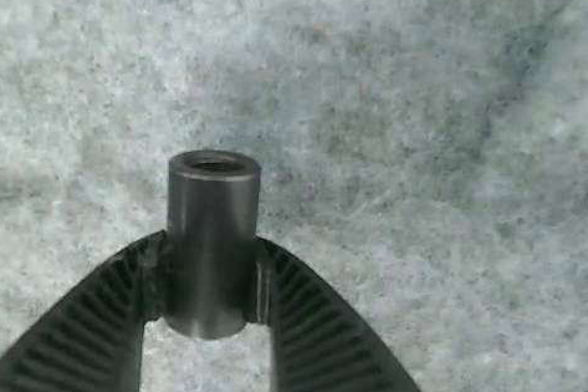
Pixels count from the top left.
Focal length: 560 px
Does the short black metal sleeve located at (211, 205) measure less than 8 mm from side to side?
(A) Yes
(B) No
B

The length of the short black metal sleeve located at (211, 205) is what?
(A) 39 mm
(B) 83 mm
A

